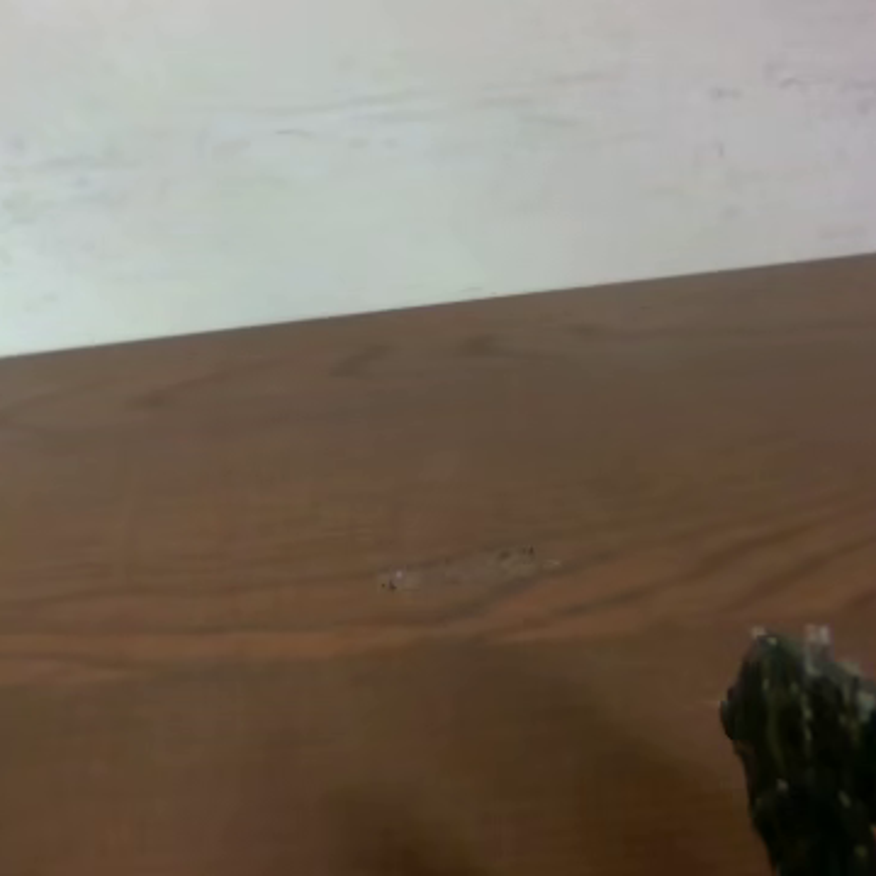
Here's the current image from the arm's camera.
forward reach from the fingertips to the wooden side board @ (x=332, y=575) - 23 cm
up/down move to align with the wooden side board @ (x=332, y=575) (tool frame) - down: 14 cm
